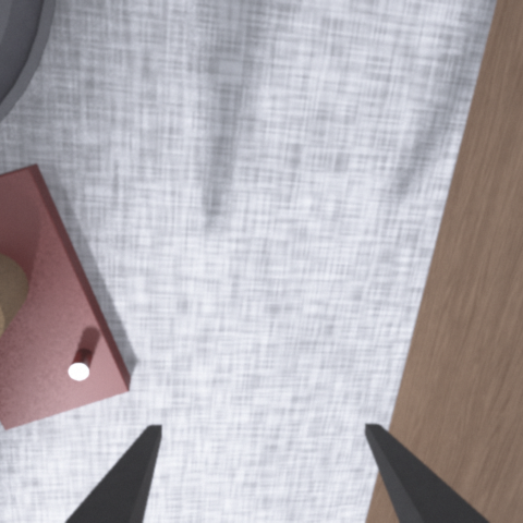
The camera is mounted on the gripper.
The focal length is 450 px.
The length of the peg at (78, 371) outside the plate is 0.013 meters.
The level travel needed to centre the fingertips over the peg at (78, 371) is 0.075 meters.
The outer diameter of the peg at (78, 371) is 0.008 meters.
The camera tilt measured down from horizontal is 67 deg.
